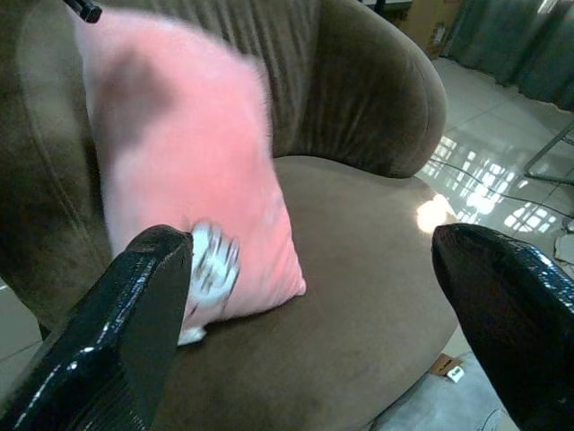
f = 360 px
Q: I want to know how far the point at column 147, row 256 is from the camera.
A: 7.5 cm.
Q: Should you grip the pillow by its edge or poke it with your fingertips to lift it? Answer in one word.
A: Edge
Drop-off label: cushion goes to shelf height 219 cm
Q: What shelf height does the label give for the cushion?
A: The label gives a shelf height of 219 cm.
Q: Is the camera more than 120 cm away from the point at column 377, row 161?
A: No.
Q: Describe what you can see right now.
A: A pink pillow with a white patch leans against the back of a brown upholstered chair, with a shiny tiled floor and a curtain in the background and black gripper fingers at the edges.
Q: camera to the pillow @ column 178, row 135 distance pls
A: 37.8 cm.
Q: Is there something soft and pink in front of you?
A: Yes, there is a pink pillow in view.
